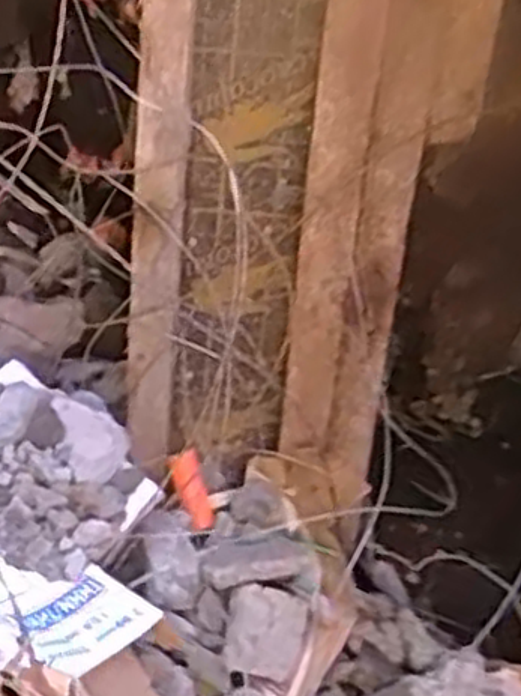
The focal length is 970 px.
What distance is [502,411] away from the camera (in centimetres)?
134.1

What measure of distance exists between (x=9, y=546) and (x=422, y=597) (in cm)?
55.1

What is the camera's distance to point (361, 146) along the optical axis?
854mm

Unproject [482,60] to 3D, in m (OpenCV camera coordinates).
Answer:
(0.185, -0.242, 0.826)

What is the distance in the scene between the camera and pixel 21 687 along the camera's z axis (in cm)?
70.6

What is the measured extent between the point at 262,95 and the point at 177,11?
116 mm

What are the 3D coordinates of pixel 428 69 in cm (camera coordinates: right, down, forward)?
(14.1, -23.6, 82.8)

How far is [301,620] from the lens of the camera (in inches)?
37.69

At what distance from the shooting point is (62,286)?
1187 mm

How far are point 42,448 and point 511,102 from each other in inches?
20.80

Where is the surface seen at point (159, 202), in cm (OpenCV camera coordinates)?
(-9.3, -13.5, 88.6)

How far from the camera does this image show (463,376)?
1088mm

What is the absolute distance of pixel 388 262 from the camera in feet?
2.961

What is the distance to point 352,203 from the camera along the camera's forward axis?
2.875 ft

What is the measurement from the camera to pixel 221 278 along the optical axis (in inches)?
37.75

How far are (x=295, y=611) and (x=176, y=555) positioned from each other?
0.121m

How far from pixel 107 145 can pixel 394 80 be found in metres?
0.476

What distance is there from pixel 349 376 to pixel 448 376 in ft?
0.603

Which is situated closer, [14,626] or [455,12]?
[14,626]
